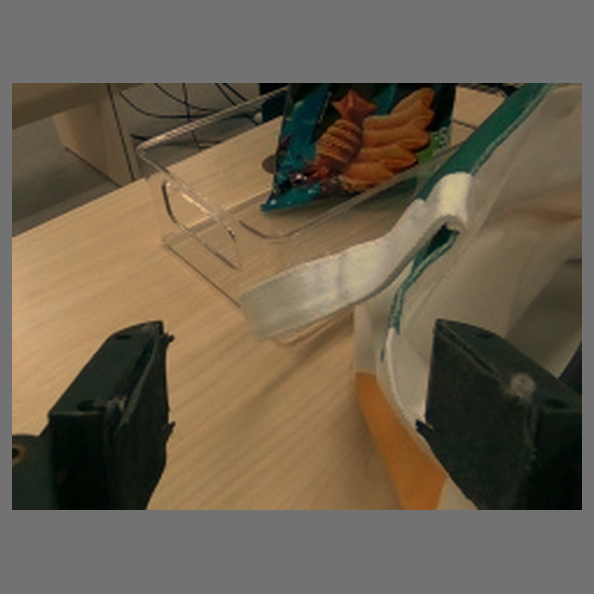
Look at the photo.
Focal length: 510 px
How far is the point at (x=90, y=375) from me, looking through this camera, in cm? ~7.7 cm
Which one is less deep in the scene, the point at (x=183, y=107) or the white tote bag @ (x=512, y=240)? the white tote bag @ (x=512, y=240)
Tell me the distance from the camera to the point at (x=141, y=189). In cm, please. ~45.4 cm
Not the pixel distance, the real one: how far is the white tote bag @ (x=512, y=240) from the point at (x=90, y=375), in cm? ~30.4 cm
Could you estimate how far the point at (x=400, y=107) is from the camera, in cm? ~35.6 cm
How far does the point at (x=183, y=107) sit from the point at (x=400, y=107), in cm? ~194.1 cm
